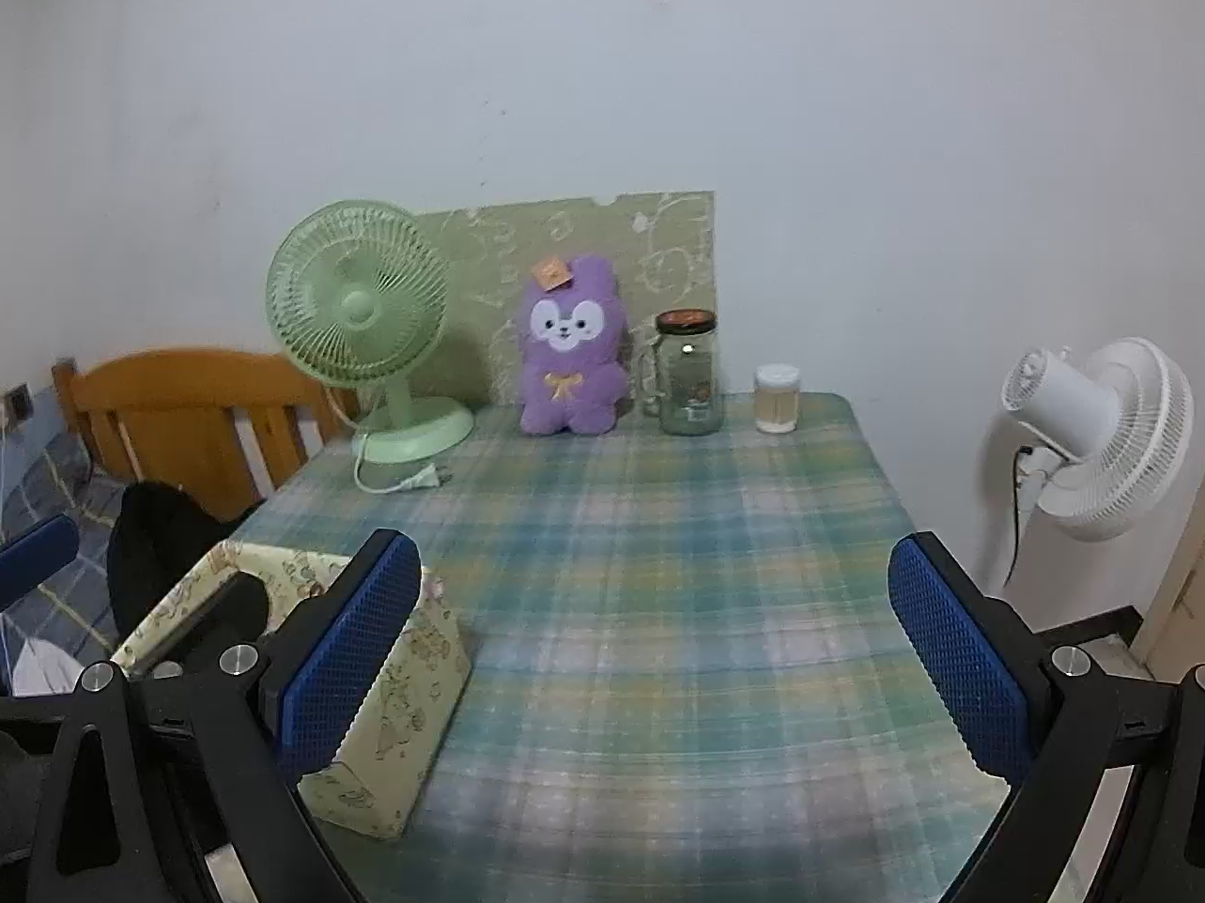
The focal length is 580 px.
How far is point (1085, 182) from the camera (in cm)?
66.5
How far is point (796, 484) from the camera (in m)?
0.57
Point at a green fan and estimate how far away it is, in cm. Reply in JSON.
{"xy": [357, 288], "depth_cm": 55.3}
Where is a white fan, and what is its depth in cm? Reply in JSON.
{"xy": [1114, 423], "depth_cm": 56.6}
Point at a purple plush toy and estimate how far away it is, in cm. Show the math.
Location: (576, 322)
Endpoints: (571, 260), (574, 431)
Size in the image = √((574 - 571)² + (431 - 260)²) = 171 px
Physical size ≈ 21.6 cm
Depth = focal length · physical size / size in the image = 580 · 21.6 / 171 = 73.3 cm
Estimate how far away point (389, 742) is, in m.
0.24
